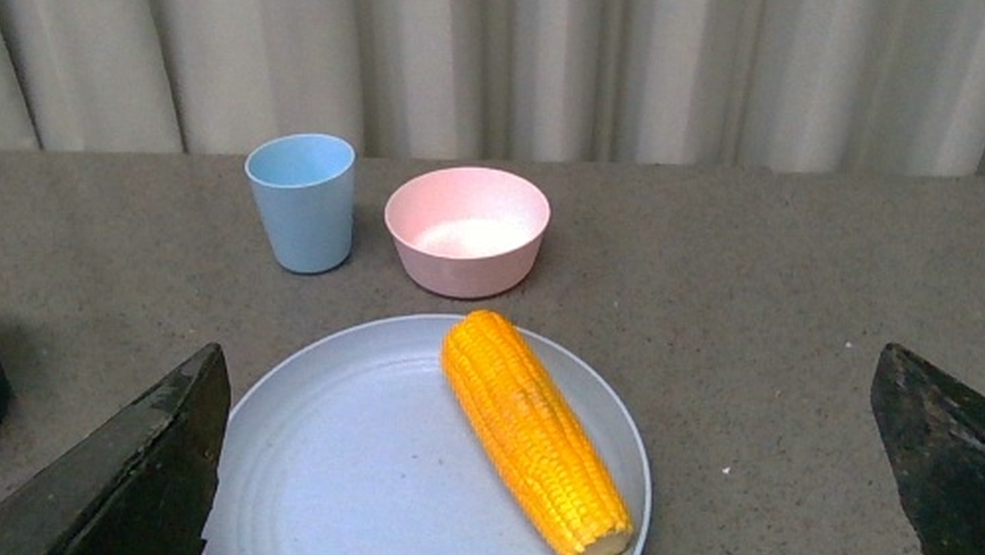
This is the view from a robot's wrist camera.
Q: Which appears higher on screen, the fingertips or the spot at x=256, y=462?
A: The fingertips
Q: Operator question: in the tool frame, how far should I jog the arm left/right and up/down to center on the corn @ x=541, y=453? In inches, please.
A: 1.0 inches right; 9.1 inches down
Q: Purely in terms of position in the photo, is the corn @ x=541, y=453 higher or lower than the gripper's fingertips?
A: Lower
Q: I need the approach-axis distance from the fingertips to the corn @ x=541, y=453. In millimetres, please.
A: Approx. 188 millimetres
